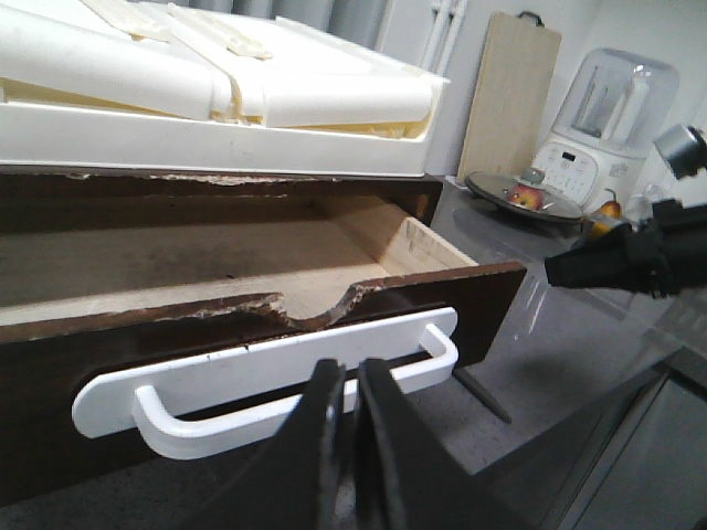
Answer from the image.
Prompt: How far does point (221, 170) lie from the point of view of this shot?
[A] 19 centimetres [B] 12 centimetres [C] 30 centimetres [D] 7 centimetres
Response: C

Prompt: Estimate how far from the lens the white tray at (221, 123) is.
[A] 29 centimetres [B] 42 centimetres [C] 61 centimetres [D] 20 centimetres
Response: A

Prompt: Let me know the depth of the drawer at (486, 304).
[A] 33 centimetres [B] 16 centimetres
Response: A

Prompt: Point (73, 289): how much farther than point (287, 340)?
[A] 14 centimetres [B] 7 centimetres
Response: B

Prompt: Can you tell how far the white appliance at (602, 123) is from the camera?
[A] 196 centimetres [B] 110 centimetres
Response: B

Prompt: Distance of the wooden board at (508, 99) from the lens?
[A] 111 centimetres [B] 63 centimetres
Response: A

Prompt: Is point (22, 33) nearer the camera than point (286, 221), or is it the reverse?
[A] point (286, 221) [B] point (22, 33)
Response: B

